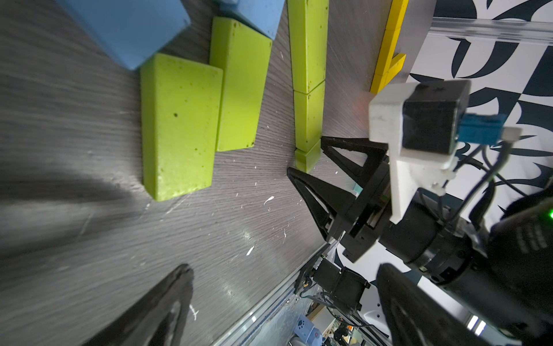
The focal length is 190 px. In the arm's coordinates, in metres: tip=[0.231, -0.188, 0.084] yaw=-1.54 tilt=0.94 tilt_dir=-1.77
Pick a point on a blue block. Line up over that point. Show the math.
Blue block: pixel (131, 26)
Spot straight below the gripper: (197, 206)
Gap right in the picture ≈ -0.005 m
Gap up in the picture ≈ 0.093 m
Picture right, in the arm's axes = (cos(yaw), sin(yaw)) = (cos(-1.54), sin(-1.54)) = (0.031, -1.000)
Picture up, in the arm's axes = (-sin(yaw), cos(yaw)) = (1.000, 0.031)
Move = gap right × picture right + gap up × picture up = -0.005 × (0.031, -1.000) + 0.093 × (1.000, 0.031) = (0.093, 0.008) m
Target = tip + move = (0.231, -0.188) + (0.093, 0.008) = (0.324, -0.180) m
Length of the move = √(0.093² + 0.008²) = 0.093 m
Lined up already (within 0.02 m)? 0.093 ≥ 0.02, so no
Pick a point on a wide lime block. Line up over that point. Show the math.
Wide lime block: pixel (179, 83)
Spot straight below the gripper: (197, 206)
Gap right in the picture ≈ 0.005 m (as if seen from straight overhead; perspective puts the point's pixel left of the landing spot)
Gap up in the picture ≈ 0.075 m
Picture right, in the arm's axes = (cos(yaw), sin(yaw)) = (cos(-1.54), sin(-1.54)) = (0.031, -1.000)
Picture up, in the arm's axes = (-sin(yaw), cos(yaw)) = (1.000, 0.031)
Move = gap right × picture right + gap up × picture up = 0.005 × (0.031, -1.000) + 0.075 × (1.000, 0.031) = (0.075, -0.003) m
Target = tip + move = (0.231, -0.188) + (0.075, -0.003) = (0.306, -0.191) m
Length of the move = √(0.075² + (-0.003)²) = 0.075 m
Lined up already (within 0.02 m)? 0.075 ≥ 0.02, so no
